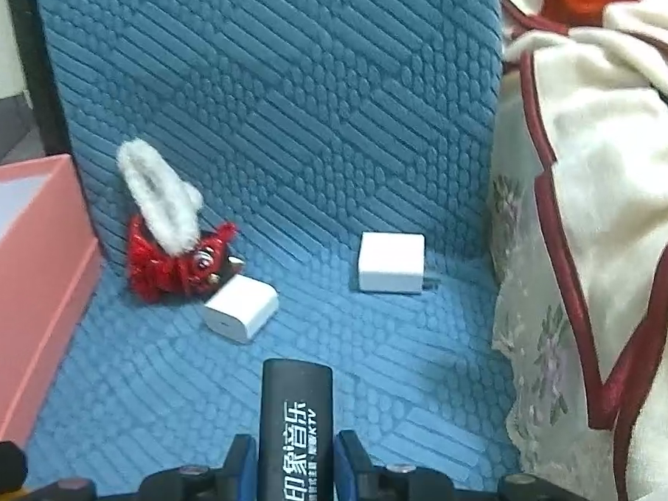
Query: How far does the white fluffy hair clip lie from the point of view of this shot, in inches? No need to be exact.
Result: 17 inches
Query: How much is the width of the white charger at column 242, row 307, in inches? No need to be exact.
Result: 2 inches
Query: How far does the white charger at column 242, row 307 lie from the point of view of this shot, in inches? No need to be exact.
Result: 16 inches
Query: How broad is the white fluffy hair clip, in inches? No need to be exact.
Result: 2 inches
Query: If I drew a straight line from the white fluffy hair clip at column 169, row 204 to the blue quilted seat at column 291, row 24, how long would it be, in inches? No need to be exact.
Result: 7 inches
